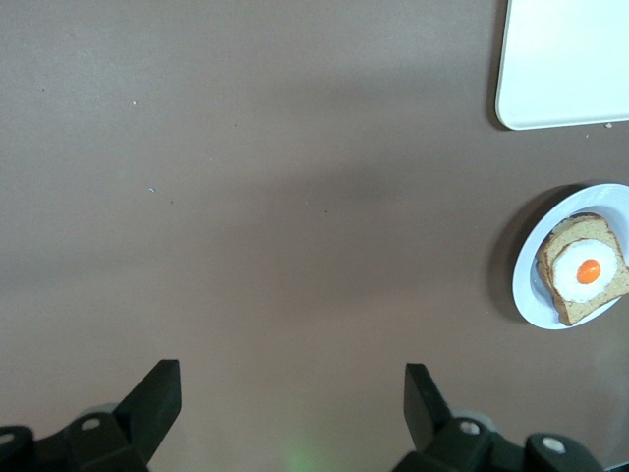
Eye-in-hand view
Q1. I'm checking: the spot at 151,53 further than 190 millimeters from the camera? Answer yes or no.
A1. Yes.

Q2. Does the camera see the spot at 224,207 from a shorter distance than the spot at 383,251? Answer yes or no.
A2. Yes.

Q3. Find the depth of the spot at 488,313. Reply in plain English.
A3. Looks like 563 millimeters.

Q4. 200 millimeters: is the spot at 314,167 farther than that from the camera? Answer yes or no.
A4. Yes.

Q5. What's the distance to the spot at 118,354 from the camera position? Reply in plain English.
A5. The depth is 457 millimeters.

